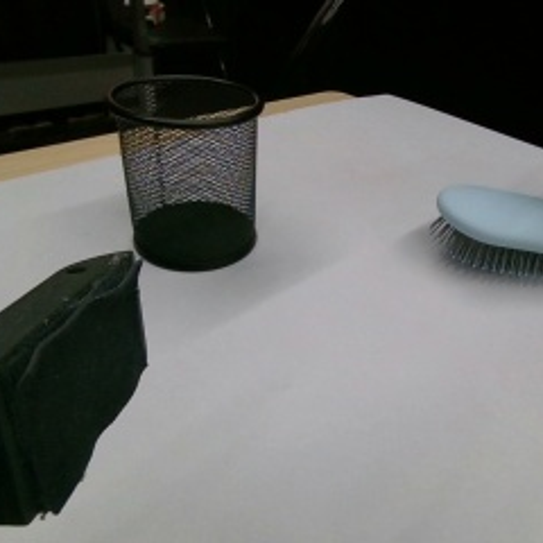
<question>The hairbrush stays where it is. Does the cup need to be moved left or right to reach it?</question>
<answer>Right</answer>
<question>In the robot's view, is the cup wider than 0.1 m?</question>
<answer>Nope</answer>
